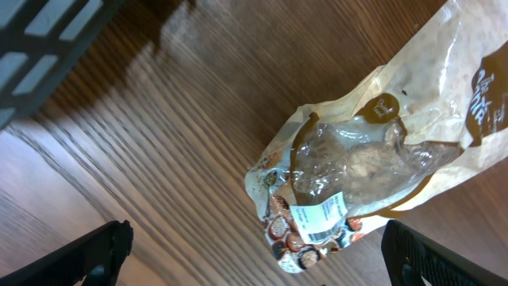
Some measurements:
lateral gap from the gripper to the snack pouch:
right by 0.079 m
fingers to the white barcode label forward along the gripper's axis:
0.072 m
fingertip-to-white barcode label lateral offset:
right by 0.046 m
